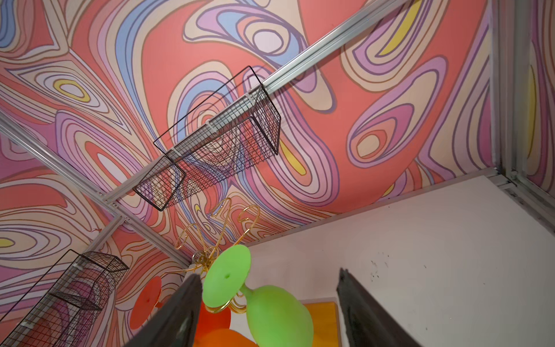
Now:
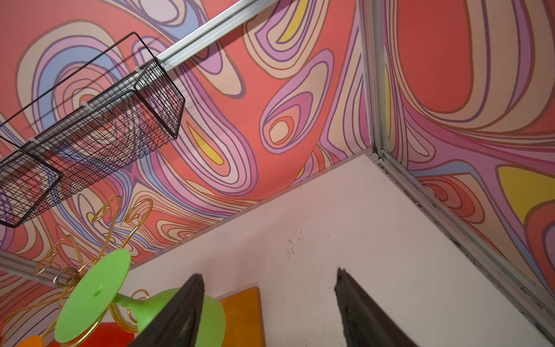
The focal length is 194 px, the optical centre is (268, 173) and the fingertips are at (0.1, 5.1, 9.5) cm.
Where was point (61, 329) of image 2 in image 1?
[207, 298]
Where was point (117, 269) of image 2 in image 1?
[241, 261]
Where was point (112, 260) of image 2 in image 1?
[236, 252]
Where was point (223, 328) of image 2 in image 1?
[311, 334]
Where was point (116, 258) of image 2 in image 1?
[239, 251]
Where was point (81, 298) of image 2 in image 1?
[215, 277]
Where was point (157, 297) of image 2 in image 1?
[262, 290]
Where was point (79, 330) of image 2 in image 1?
[221, 302]
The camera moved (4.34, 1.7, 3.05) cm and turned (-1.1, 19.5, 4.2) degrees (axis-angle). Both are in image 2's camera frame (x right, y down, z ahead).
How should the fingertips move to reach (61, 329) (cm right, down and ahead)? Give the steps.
Match in image 1: (207, 298)
Lens distortion: small
Corrected for the turn = (207, 298) rotated by (1.1, -19.5, -4.2) degrees = (136, 322)
Shift in x = 136 - 61 = 75 px
Pixels from centre = 136 - 268 = -132 px
Depth = (focal length · move right - pixels from centre · move ahead) / shift = (194 · 4.34 - (-132) · 3.05) / 75 = (841.96 - (-402.6)) / 75 = 1244.56 / 75 = 16.6 cm
Right of the camera ≈ -17.7 cm
Down from the camera ≈ 12.6 cm
Offset = (right, down, depth) - fingertips = (-17.7, 12.6, 16.6) - (0.1, 5.1, 9.5) = (-17.8, 7.5, 7.1) cm
If I closed now, would that point be between the fingertips? no
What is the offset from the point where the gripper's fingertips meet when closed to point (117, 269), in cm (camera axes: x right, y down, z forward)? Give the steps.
Match in image 1: (241, 261)
Lens distortion: small
Corrected for the turn = (241, 261) rotated by (1.1, -19.5, -4.2) degrees = (176, 270)
Shift in x = 176 - 117 = 59 px
Pixels from centre = 176 - 268 = -92 px
Depth = (focal length · move right - pixels from centre · move ahead) / shift = (194 · 4.34 - (-92) · 3.05) / 59 = (841.96 - (-280.6)) / 59 = 1122.56 / 59 = 19.0 cm
Right of the camera ≈ -14.7 cm
Down from the camera ≈ 8.8 cm
Offset = (right, down, depth) - fingertips = (-14.7, 8.8, 19.0) - (0.1, 5.1, 9.5) = (-14.8, 3.7, 9.5) cm
If I closed now, would that point be between the fingertips? no
